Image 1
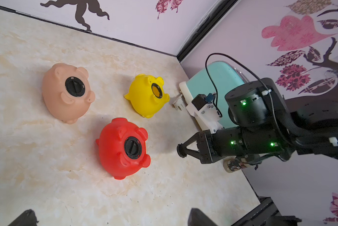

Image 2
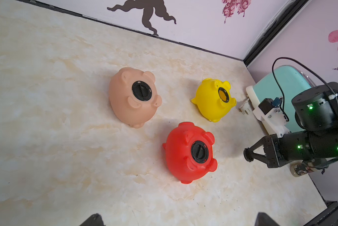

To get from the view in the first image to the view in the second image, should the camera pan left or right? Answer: Left.
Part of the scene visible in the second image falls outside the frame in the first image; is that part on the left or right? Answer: Left.
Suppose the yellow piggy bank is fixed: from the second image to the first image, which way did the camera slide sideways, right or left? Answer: Right.
